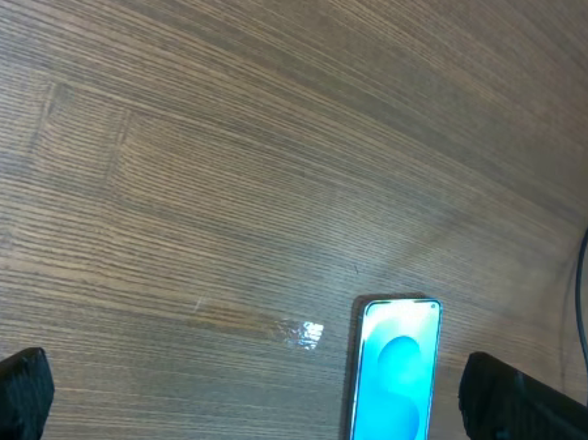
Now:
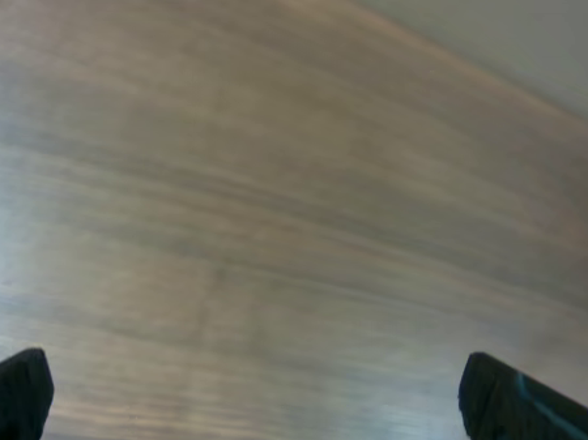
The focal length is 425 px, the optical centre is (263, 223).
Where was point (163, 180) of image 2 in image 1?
out of view
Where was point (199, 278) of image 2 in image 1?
[30, 96]
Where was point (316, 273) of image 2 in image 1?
[195, 109]
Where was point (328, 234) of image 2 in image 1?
[220, 61]
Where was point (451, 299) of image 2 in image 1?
[362, 161]
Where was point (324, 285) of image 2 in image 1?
[203, 124]
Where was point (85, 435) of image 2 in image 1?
out of view
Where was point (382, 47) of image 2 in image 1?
out of view
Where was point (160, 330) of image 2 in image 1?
out of view
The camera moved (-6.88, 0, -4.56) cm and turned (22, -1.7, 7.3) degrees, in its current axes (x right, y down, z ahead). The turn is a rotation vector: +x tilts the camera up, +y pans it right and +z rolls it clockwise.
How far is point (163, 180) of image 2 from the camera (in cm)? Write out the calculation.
In image 1: out of view, so can't triangulate
Depth by eye ~ 27.0 cm
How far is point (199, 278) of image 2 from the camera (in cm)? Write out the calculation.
In image 1: (30, 96)
Lens distortion: small
With the camera's turn undone = (30, 96) rotated by (-22, 1.7, -7.3) degrees = (48, 292)
Parallax in x = 48 - 199 = -151 px
Pixels from centre = 48 - 263 = -215 px
Depth = (focal length * move right - pixels from centre * move ahead) / parallax = (425 * (-6.88) - (-215) * (-4.56)) / (-151) = (-2924 - 980.4) / (-151) = -3904.4 / (-151) = 25.9 cm
